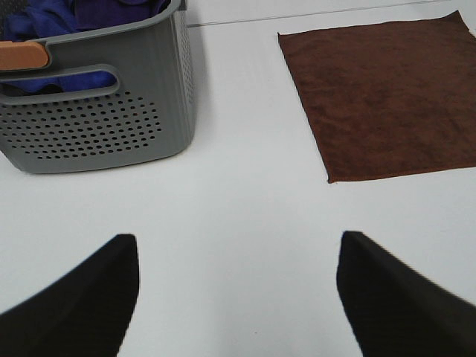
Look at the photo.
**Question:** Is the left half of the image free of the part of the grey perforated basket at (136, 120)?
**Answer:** no

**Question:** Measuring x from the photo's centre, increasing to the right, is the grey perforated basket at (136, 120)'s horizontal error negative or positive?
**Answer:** negative

